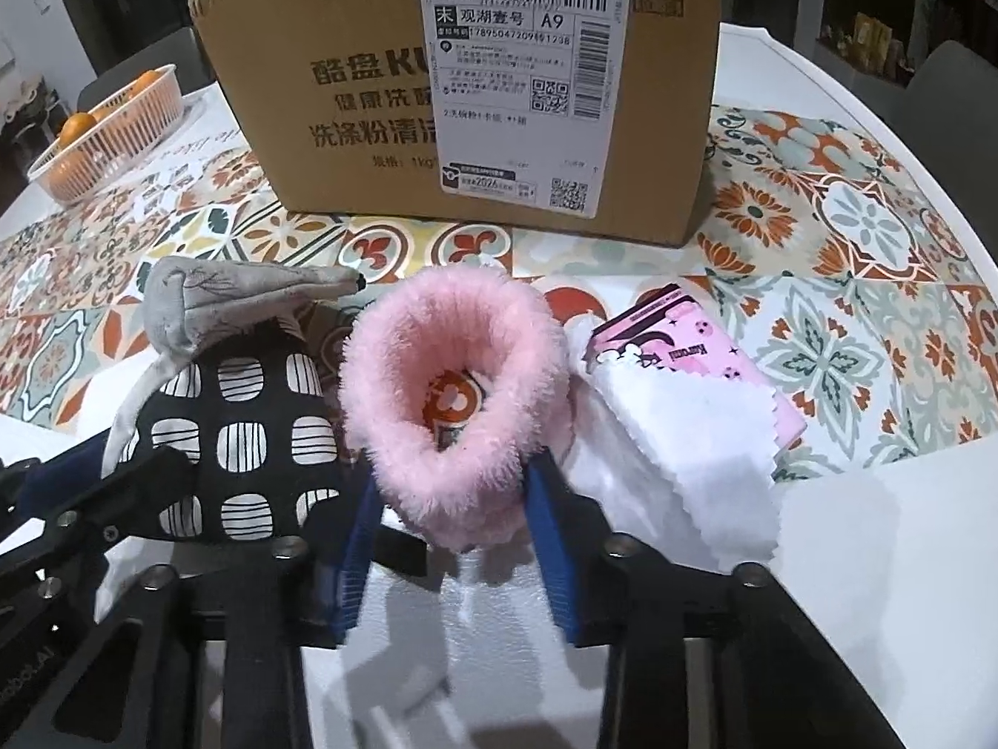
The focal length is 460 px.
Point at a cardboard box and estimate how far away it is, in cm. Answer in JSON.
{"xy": [319, 24], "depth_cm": 15.1}
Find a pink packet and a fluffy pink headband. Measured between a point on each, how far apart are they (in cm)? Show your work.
Pink packet: pixel (669, 328), depth ~ 13.9 cm
Fluffy pink headband: pixel (451, 319), depth ~ 13.8 cm
Difference in the image plane ~ 7.2 cm
Depth difference = 13.9 - 13.8 = 0.1 cm
Straight-line distance = sqrt(difference in the image plane**2 + depth difference**2) = sqrt(7.2**2 + 0.1**2) = 7.2 cm
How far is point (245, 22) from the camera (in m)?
0.154
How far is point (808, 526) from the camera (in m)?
0.113
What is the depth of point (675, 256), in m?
0.193
